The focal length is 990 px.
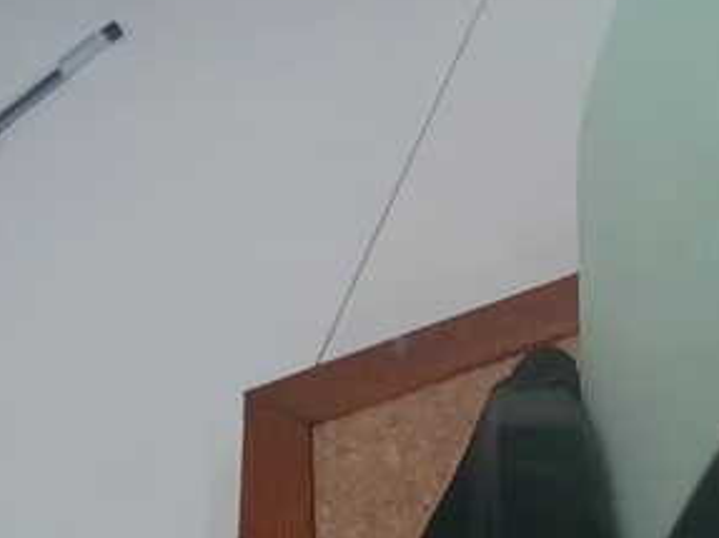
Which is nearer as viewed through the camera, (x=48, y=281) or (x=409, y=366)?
(x=409, y=366)

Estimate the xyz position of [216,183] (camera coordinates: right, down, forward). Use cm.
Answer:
(-5.1, -3.1, 37.2)

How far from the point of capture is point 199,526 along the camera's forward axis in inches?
9.73

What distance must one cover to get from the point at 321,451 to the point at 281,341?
59 mm

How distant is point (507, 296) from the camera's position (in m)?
0.260

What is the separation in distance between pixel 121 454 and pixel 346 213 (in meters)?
0.101

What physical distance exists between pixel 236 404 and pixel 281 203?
90 millimetres

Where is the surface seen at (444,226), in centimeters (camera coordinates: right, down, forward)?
(2.6, -1.2, 29.5)

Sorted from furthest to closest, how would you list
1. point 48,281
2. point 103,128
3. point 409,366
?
1. point 103,128
2. point 48,281
3. point 409,366

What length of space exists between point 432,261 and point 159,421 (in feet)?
0.291

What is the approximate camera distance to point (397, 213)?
1.015 ft

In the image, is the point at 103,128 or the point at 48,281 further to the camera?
the point at 103,128

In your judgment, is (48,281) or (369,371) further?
(48,281)

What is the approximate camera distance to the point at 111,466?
27.8 cm

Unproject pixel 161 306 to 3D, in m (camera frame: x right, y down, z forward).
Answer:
(-0.062, 0.013, 0.327)

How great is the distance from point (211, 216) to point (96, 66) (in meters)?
0.190

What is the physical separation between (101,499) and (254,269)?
0.087m

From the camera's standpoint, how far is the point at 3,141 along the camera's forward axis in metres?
0.488

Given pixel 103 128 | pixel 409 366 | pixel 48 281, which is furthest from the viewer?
pixel 103 128

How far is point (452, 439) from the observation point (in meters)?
0.220

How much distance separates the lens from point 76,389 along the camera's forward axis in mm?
313

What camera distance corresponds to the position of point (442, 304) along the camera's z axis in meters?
0.269

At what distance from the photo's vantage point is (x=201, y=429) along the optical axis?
0.899 feet
